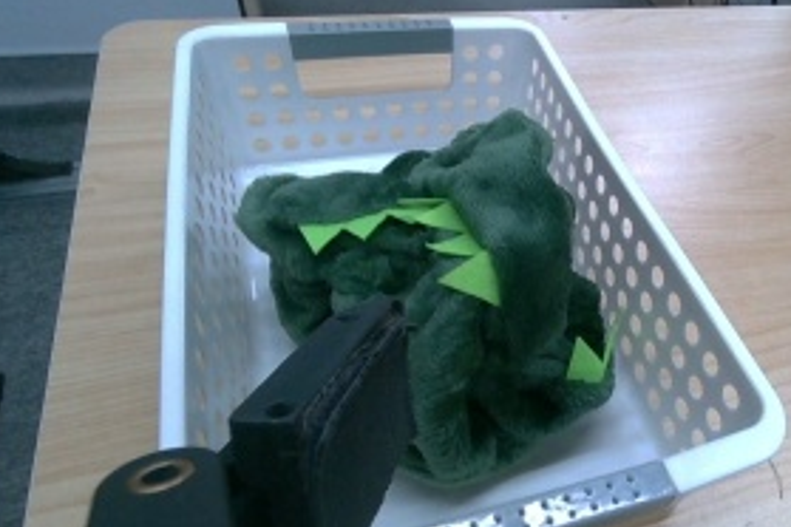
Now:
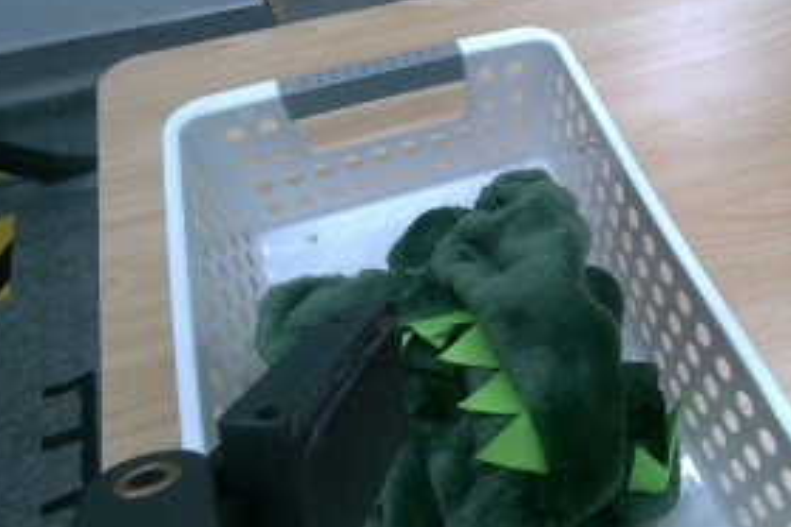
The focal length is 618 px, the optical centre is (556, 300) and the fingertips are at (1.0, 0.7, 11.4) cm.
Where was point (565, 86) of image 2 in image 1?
[539, 67]
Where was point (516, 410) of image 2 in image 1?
[477, 252]
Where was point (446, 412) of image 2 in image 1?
[409, 283]
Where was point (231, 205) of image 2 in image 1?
[223, 131]
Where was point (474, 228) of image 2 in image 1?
[450, 152]
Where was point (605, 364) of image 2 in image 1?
[557, 226]
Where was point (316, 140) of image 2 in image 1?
[310, 87]
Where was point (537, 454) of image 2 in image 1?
[491, 286]
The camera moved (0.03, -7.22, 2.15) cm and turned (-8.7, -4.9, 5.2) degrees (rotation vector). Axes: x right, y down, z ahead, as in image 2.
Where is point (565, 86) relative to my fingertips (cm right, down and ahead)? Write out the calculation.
Same point in image 1: (539, 67)
Lens distortion: small
Corrected for the turn = (539, 67) rotated by (8.7, 4.9, -5.2) degrees = (566, -47)
Parallax in y = -47 - 86 = -133 px
Pixels from centre = -47 - 300 = -347 px
Depth = (focal length × move down - pixels from centre × move ahead) / parallax = (618 × (-7.22) - (-347) × 2.15) / (-133) = (-4461.96 - (-746.05)) / (-133) = -3715.91 / (-133) = 27.9 cm
Right of the camera = (x - centre x) × depth / focal length = (565 - 556) × 27.9 / 618 = 0.4 cm
Down from the camera = (y - centre y) × depth / focal length = (86 - 300) × 27.9 / 618 = -9.7 cm
Offset = (right, down, depth) - fingertips = (0.4, -9.7, 27.9) - (1.0, 0.7, 11.4) = (-0.6, -10.4, 16.5) cm
Between the fingers? no
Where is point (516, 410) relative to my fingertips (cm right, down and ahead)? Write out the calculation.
Same point in image 1: (477, 252)
Lens distortion: small
Corrected for the turn = (477, 252) rotated by (8.7, 4.9, -5.2) degrees = (521, 162)
Parallax in y = 162 - 410 = -248 px
Pixels from centre = 162 - 300 = -138 px
Depth = (focal length × move down - pixels from centre × move ahead) / parallax = (618 × (-7.22) - (-138) × 2.15) / (-248) = (-4461.96 - (-296.7)) / (-248) = -4165.26 / (-248) = 16.8 cm
Right of the camera = (x - centre x) × depth / focal length = (516 - 556) × 16.8 / 618 = -1.1 cm
Down from the camera = (y - centre y) × depth / focal length = (410 - 300) × 16.8 / 618 = 3.0 cm
Offset = (right, down, depth) - fingertips = (-1.1, 3.0, 16.8) - (1.0, 0.7, 11.4) = (-2.1, 2.3, 5.4) cm
Between the fingers? no
